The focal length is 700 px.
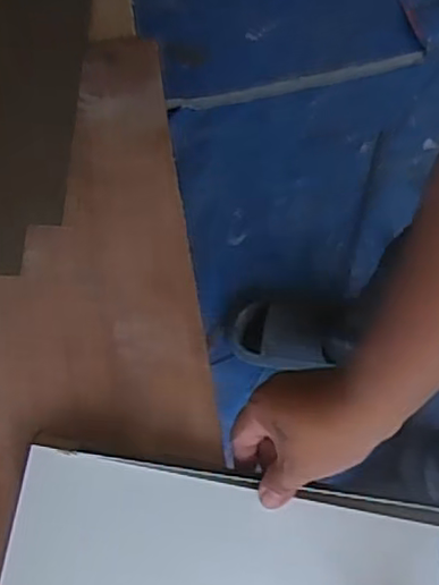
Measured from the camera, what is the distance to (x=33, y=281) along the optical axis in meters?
0.599

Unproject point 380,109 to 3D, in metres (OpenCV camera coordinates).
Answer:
(0.301, -0.348, 1.347)

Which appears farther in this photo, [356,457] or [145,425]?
[145,425]

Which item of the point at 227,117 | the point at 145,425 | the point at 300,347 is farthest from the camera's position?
the point at 227,117

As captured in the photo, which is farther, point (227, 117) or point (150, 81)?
point (227, 117)

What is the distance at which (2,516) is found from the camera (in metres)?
0.556

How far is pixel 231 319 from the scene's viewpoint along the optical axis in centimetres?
123.9

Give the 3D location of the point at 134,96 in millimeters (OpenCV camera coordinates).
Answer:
(-80, -184, 644)

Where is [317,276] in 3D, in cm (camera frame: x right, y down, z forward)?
(16.9, -3.2, 127.3)

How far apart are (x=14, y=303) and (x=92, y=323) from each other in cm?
7.1

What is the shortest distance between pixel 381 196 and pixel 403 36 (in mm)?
348

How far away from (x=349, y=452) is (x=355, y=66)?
105.6 centimetres

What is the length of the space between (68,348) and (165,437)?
0.351 ft

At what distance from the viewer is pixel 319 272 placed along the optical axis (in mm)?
1275

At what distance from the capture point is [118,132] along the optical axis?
0.639 meters

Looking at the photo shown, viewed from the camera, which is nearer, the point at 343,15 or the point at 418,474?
the point at 418,474

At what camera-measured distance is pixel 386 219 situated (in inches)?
51.50

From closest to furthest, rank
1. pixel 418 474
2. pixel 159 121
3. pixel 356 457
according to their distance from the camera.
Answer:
1. pixel 356 457
2. pixel 159 121
3. pixel 418 474

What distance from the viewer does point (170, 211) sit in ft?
2.052

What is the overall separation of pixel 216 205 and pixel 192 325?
0.715 metres

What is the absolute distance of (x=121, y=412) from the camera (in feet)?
1.891

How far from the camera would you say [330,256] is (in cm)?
127.9

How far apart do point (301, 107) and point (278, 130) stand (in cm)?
7.0
